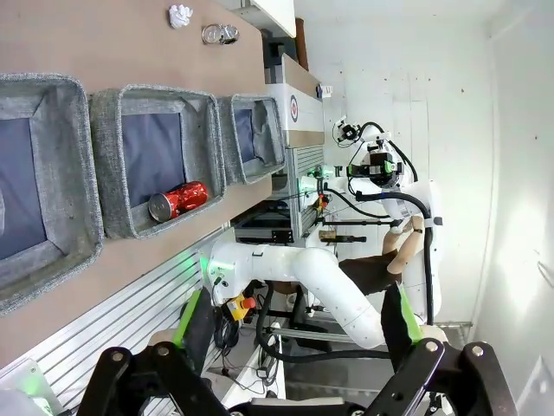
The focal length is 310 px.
distance camera to the red can: 0.53 m
